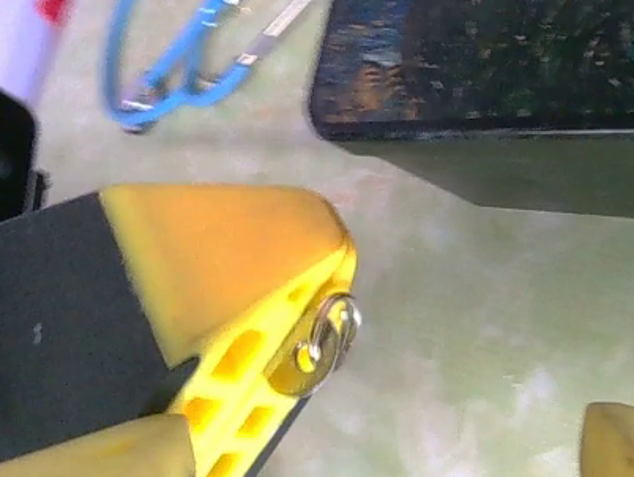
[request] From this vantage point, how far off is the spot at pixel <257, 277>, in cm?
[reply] 10
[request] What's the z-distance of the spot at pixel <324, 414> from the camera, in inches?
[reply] 10
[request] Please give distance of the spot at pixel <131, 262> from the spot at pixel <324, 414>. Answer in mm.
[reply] 181
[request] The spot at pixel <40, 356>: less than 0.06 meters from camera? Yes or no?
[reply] No
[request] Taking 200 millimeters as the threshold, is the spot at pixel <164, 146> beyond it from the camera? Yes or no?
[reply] Yes
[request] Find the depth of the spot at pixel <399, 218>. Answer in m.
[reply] 0.26
